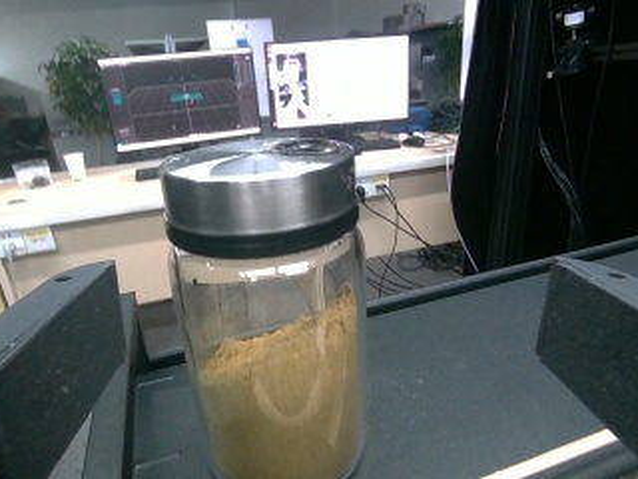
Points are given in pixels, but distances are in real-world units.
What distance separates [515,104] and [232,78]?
128.0 centimetres

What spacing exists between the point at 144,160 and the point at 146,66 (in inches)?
16.88

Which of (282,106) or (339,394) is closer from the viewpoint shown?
(339,394)

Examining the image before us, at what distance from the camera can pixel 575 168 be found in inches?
48.07

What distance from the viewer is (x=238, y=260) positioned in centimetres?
13.7

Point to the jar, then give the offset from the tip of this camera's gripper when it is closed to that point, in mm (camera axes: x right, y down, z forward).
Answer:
(272, 320), offset (-19, 19, 28)

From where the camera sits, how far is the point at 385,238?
5.133 ft

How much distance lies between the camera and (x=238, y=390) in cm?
14.7

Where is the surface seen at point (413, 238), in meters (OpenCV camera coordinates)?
(0.341, -0.004, 1.596)

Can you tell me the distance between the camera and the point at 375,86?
2.045m

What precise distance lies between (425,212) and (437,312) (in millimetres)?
1348

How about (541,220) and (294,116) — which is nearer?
(541,220)

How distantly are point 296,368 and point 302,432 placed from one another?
0.085 feet

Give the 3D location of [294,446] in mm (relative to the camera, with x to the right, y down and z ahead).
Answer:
(-9, 73, 153)

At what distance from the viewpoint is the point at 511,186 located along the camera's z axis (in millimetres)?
1252

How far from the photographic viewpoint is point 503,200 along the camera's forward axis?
4.199ft

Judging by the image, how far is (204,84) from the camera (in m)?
1.944

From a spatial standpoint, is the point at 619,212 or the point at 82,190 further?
the point at 82,190
